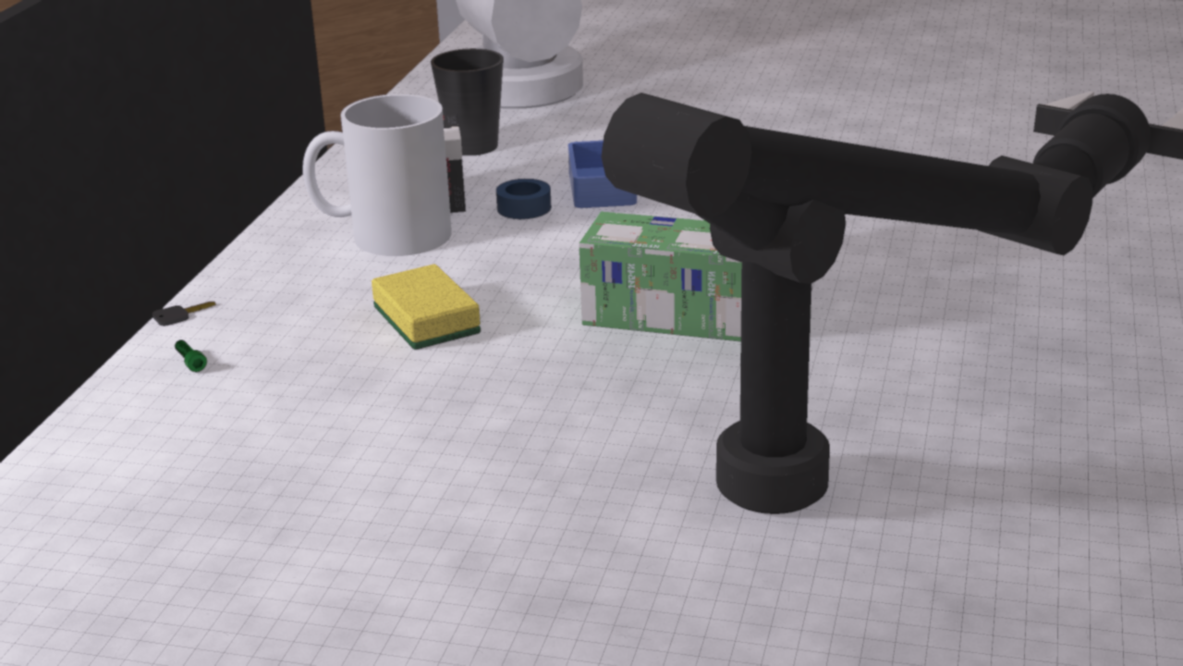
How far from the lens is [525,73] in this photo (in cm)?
172.2

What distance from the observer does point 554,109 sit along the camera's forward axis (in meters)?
1.726

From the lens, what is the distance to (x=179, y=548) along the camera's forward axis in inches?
41.20

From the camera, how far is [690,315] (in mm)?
1266

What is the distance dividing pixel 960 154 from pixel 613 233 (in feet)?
1.518

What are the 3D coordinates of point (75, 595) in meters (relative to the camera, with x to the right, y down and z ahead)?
(-0.309, 0.157, 1.006)

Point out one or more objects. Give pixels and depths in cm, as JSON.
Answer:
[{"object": "mug", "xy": [390, 174], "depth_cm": 138.6}, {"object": "tray", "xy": [592, 178], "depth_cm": 148.6}]

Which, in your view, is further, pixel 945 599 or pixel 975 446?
pixel 975 446

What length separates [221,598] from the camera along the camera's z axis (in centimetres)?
99.8

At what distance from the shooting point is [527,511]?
3.511 ft

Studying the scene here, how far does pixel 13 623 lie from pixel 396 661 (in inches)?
9.19

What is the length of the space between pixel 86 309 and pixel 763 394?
995 millimetres

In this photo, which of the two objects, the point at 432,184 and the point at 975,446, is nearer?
the point at 975,446

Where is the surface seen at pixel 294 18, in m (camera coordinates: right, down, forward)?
(-0.395, -0.419, 2.236)

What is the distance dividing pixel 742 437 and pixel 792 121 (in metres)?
0.679

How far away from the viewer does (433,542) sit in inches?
41.07

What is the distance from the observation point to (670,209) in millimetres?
1490

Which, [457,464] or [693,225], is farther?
[693,225]
